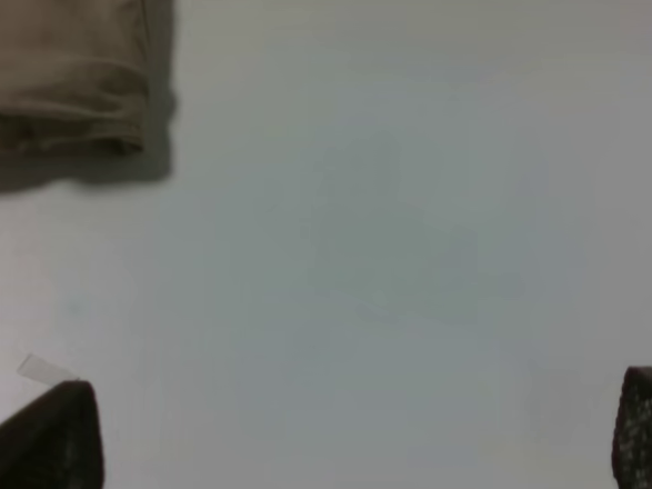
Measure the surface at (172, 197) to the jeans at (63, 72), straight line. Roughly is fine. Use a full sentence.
The distance of the surface at (172, 197) from the jeans at (63, 72) is about 9 centimeters.
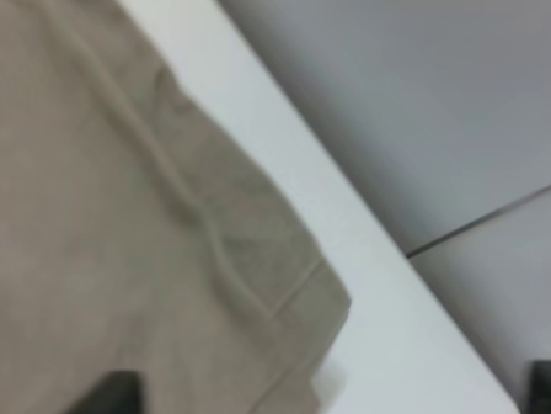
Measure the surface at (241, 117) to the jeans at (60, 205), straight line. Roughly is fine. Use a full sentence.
The distance of the surface at (241, 117) from the jeans at (60, 205) is about 9 centimeters.
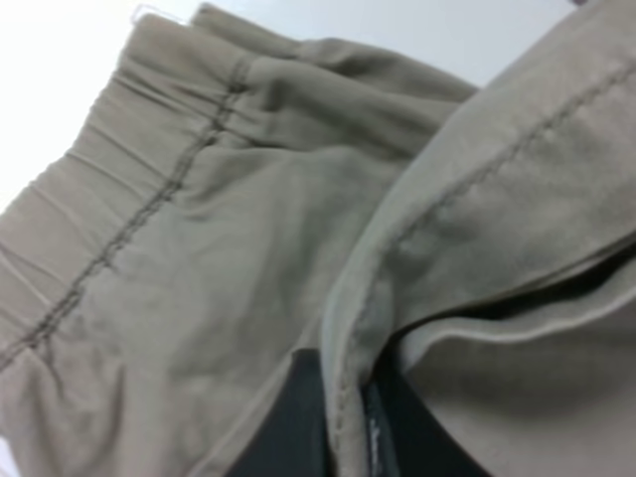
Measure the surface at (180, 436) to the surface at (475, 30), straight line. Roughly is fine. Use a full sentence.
The distance of the surface at (180, 436) from the surface at (475, 30) is about 21 centimeters.
